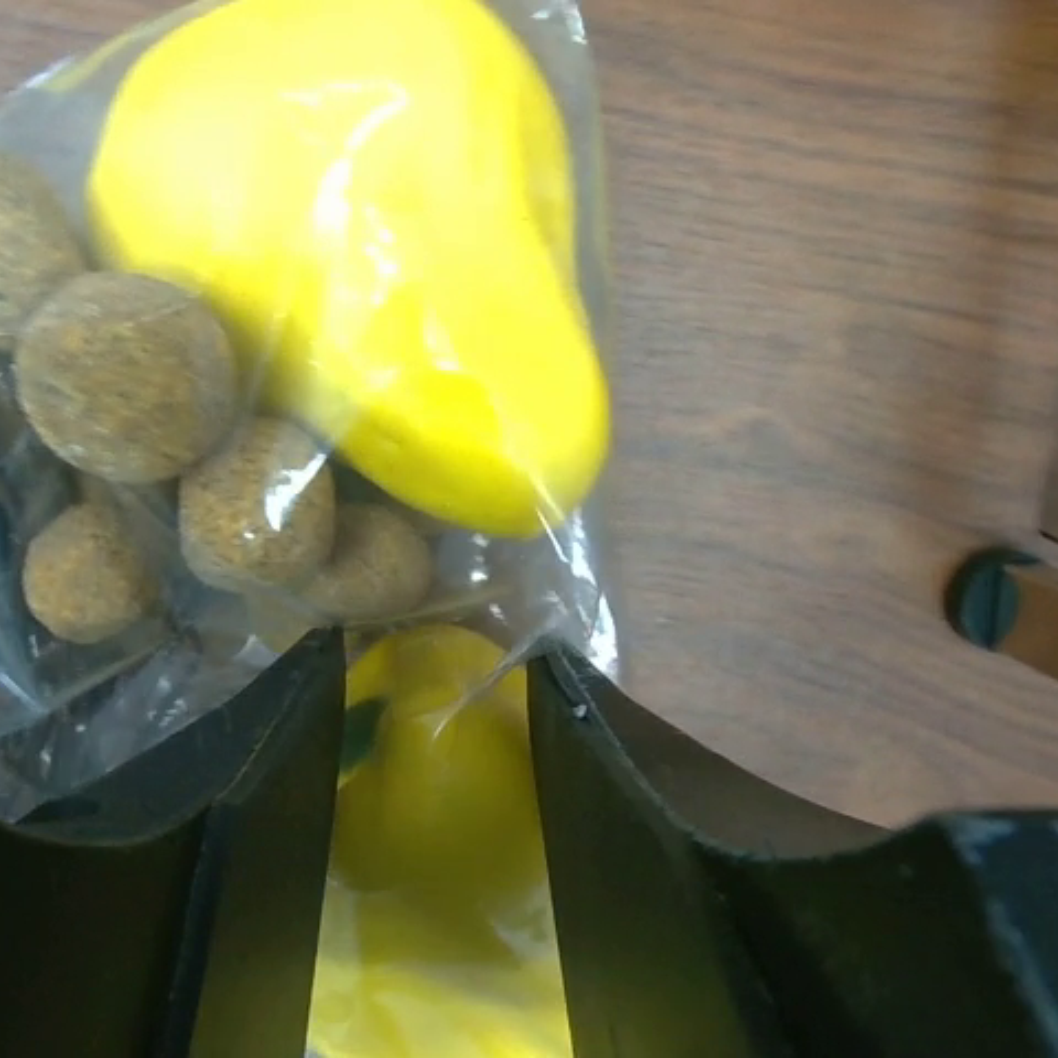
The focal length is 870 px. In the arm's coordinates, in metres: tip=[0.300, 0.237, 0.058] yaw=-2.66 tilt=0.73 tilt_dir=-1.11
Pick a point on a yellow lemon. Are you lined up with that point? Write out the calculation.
Yellow lemon: at (435, 772)
Where the gripper would land, going straight down: (432, 647)
Offset right in the image ≈ 0.000 m
Offset up in the image ≈ -0.015 m
Image right, in the arm's axes = (cos(yaw), sin(yaw)) = (cos(-2.66), sin(-2.66)) = (-0.886, -0.463)
Image up, in the arm's axes = (-sin(yaw), cos(yaw)) = (0.463, -0.886)
Move = offset right × image right + offset up × image up = 0.000 × (-0.886, -0.463) + (-0.015) × (0.463, -0.886) = (-0.007, 0.013) m
New position = tip + move = (0.300, 0.237) + (-0.007, 0.013) = (0.293, 0.250) m
Length of the move = √((-0.007)² + 0.013²) = 0.015 m
Lined up (within 0.02 m)? 0.015 < 0.02, so yes
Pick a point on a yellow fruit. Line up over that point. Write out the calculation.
Yellow fruit: at (382, 245)
Where the gripper would land, going straight down: (432, 647)
Offset right in the image ≈ -0.008 m
Offset up in the image ≈ 0.064 m
Image right, in the arm's axes = (cos(yaw), sin(yaw)) = (cos(-2.66), sin(-2.66)) = (-0.886, -0.463)
Image up, in the arm's axes = (-sin(yaw), cos(yaw)) = (0.463, -0.886)
Move = offset right × image right + offset up × image up = -0.008 × (-0.886, -0.463) + 0.064 × (0.463, -0.886) = (0.037, -0.053) m
New position = tip + move = (0.300, 0.237) + (0.037, -0.053) = (0.337, 0.184) m
Length of the move = √(0.037² + (-0.053)²) = 0.065 m
Lined up to begin with (within 0.02 m)? 0.065 ≥ 0.02, so no
